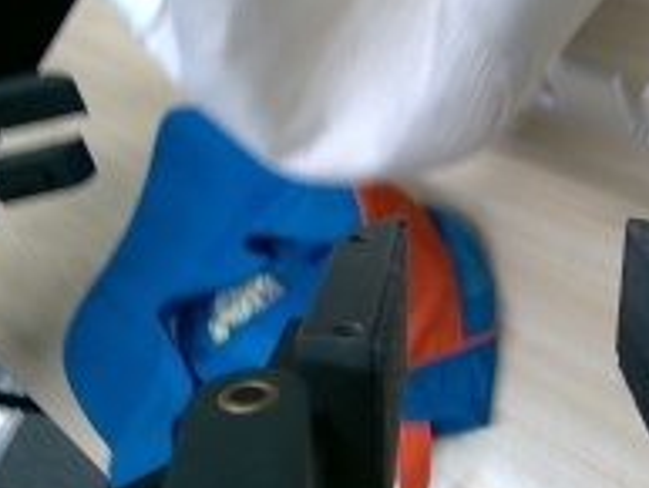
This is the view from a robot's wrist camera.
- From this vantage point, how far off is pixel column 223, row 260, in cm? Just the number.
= 37.9
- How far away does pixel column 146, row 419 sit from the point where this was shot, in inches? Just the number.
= 14.9
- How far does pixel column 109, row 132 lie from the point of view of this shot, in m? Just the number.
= 0.472
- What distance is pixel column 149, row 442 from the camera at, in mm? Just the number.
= 368
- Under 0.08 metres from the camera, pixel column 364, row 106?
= nope
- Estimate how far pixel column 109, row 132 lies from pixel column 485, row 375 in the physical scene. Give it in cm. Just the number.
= 29.6
